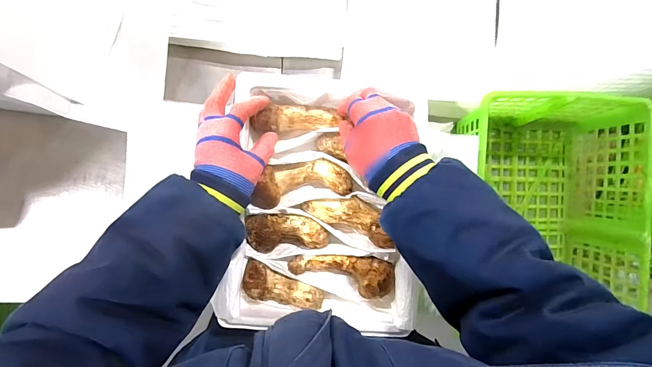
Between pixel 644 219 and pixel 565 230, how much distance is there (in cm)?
9.6

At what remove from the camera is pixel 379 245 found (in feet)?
1.24

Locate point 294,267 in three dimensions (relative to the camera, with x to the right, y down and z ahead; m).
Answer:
(-0.039, 0.103, 0.389)

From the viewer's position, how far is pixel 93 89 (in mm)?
428

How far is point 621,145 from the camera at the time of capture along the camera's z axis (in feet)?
1.36

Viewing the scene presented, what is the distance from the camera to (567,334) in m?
0.23

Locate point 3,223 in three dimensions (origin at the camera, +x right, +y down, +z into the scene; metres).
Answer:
(-0.450, 0.056, 0.444)

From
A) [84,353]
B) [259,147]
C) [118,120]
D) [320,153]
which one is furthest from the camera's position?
[118,120]

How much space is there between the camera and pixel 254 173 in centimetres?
33.8

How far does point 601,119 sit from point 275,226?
18.00 inches

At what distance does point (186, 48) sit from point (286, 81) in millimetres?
153

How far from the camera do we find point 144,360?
0.25 metres

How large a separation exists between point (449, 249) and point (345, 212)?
0.14 m

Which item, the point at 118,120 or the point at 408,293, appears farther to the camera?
the point at 118,120

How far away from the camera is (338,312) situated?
384mm

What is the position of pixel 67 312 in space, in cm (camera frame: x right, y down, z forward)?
(-19.1, 9.6, 23.6)

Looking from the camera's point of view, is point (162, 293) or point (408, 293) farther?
point (408, 293)

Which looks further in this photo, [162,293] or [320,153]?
[320,153]

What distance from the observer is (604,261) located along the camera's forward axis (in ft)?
1.41

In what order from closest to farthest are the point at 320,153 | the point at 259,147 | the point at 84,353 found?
the point at 84,353 → the point at 259,147 → the point at 320,153

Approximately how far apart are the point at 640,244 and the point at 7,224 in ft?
2.70

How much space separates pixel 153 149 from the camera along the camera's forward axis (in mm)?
447

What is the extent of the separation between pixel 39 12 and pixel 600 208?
2.409 ft
